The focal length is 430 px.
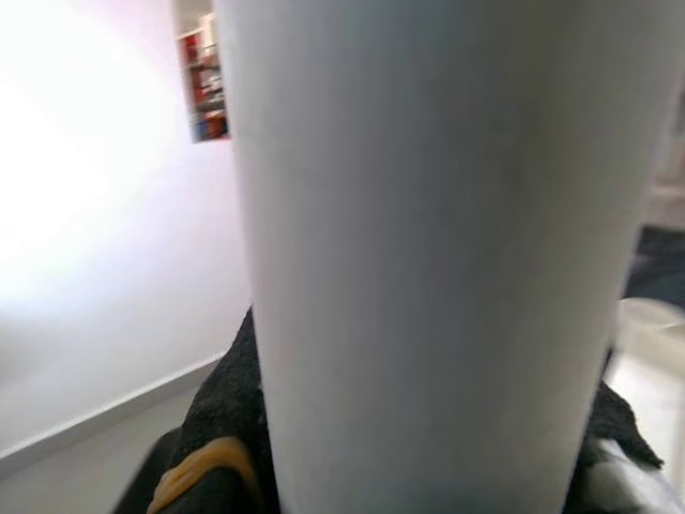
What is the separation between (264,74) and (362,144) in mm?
13

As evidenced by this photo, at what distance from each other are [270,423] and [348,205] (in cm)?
3.8

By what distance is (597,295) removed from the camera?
0.163ft

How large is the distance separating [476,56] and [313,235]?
0.02 m

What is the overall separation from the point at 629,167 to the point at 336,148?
0.100 ft

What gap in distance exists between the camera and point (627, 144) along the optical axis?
0.142 feet

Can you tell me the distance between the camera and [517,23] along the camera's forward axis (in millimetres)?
37

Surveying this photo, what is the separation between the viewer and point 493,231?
0.04 meters

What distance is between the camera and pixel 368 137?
0.04m

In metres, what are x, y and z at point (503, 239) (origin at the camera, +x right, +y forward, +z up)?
(0.016, 0.044, 0.001)

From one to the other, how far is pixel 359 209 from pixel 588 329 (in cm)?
3.2

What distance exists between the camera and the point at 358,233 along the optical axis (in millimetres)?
45

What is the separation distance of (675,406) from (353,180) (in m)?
0.40

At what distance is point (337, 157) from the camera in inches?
1.70

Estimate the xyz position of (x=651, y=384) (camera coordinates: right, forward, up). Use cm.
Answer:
(24.9, 34.6, -10.8)

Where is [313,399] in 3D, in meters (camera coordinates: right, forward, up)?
(-0.004, 0.057, -0.020)

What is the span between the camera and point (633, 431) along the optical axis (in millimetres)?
66

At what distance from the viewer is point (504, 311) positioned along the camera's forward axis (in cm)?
4.6
